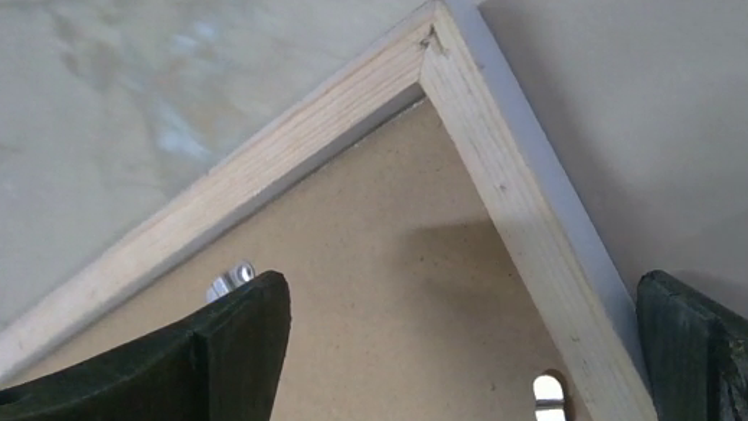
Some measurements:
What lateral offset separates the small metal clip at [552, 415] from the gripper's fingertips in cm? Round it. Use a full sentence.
Seen from the wrist camera, the small metal clip at [552, 415] is offset from the fingertips by 2 cm right.
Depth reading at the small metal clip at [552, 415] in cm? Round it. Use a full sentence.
The distance from the camera to the small metal clip at [552, 415] is 16 cm.
